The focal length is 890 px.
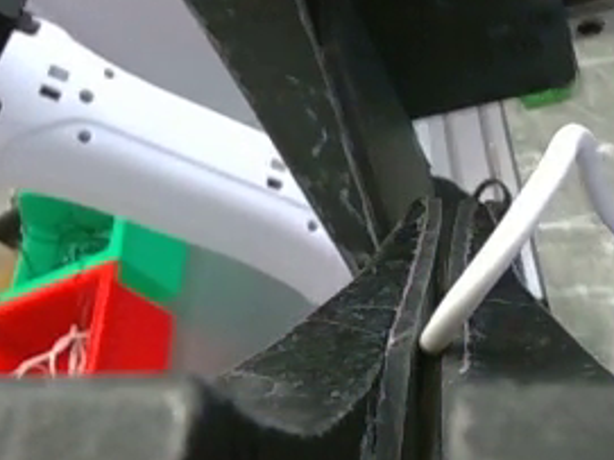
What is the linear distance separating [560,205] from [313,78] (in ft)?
1.572

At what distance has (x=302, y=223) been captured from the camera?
0.429 meters

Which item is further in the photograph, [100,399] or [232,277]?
[232,277]

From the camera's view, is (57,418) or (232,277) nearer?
(57,418)

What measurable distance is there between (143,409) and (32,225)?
861 mm

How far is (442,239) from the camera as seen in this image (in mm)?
124

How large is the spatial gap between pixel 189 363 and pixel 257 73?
0.601 metres

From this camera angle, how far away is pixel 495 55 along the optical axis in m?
0.178

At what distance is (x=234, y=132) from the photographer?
0.431 m

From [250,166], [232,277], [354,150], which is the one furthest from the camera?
[232,277]

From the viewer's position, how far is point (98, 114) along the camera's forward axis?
1.315 feet

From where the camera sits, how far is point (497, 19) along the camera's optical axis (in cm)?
16.9

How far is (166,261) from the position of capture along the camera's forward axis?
0.772 m

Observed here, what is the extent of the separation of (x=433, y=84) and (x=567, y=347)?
0.357 feet

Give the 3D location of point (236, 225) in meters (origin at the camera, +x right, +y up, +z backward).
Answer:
(-0.031, 0.003, -0.429)

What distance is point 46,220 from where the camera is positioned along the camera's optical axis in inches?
33.94

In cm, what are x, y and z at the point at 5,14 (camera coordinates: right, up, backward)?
(-12.4, 9.1, -39.3)

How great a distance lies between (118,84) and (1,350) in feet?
1.456

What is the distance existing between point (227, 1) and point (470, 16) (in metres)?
0.053

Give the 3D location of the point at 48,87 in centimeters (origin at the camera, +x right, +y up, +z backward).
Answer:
(-10.6, 6.1, -39.4)

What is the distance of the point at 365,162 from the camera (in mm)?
147

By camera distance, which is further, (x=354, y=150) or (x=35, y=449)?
(x=354, y=150)

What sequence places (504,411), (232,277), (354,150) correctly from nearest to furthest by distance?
(504,411) < (354,150) < (232,277)
